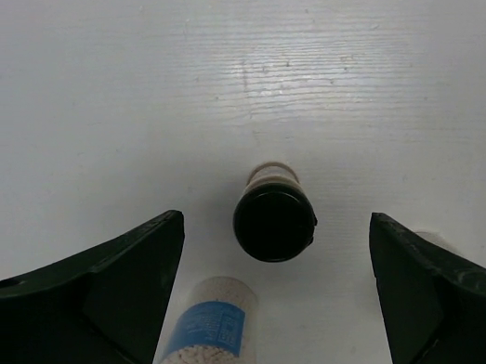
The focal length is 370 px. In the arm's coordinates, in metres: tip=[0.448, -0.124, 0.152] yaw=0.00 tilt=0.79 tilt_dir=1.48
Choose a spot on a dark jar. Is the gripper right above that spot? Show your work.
Dark jar: pixel (274, 224)
Spot straight below the gripper: (271, 207)
Offset right in the image ≈ 0.001 m
Offset up in the image ≈ -0.008 m
Image right, in the arm's axes = (cos(yaw), sin(yaw)) = (cos(0.00), sin(0.00)) = (1.000, 0.000)
Image up, in the arm's axes = (-sin(yaw), cos(yaw)) = (0.000, 1.000)
Move = offset right * image right + offset up * image up = 0.001 * (1.000, 0.000) + (-0.008) * (0.000, 1.000) = (0.001, -0.008) m
Goal = tip + move = (0.448, -0.124) + (0.001, -0.008) = (0.449, -0.132) m
Length of the move = sqrt(0.001^2 + (-0.008)^2) = 0.008 m
Lined up (within 0.02 m)? 0.008 < 0.02, so yes
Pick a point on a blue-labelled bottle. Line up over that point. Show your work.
Blue-labelled bottle: pixel (206, 344)
Spot straight below the gripper: (271, 207)
Offset right in the image ≈ -0.037 m
Offset up in the image ≈ -0.081 m
Image right, in the arm's axes = (cos(yaw), sin(yaw)) = (cos(0.00), sin(0.00)) = (1.000, 0.000)
Image up, in the arm's axes = (-sin(yaw), cos(yaw)) = (0.000, 1.000)
Move = offset right * image right + offset up * image up = -0.037 * (1.000, 0.000) + (-0.081) * (0.000, 1.000) = (-0.037, -0.081) m
Goal = tip + move = (0.448, -0.124) + (-0.037, -0.081) = (0.411, -0.205) m
Length of the move = sqrt((-0.037)^2 + (-0.081)^2) = 0.089 m
Lined up before moving (within 0.02 m)? 0.089 >= 0.02, so no
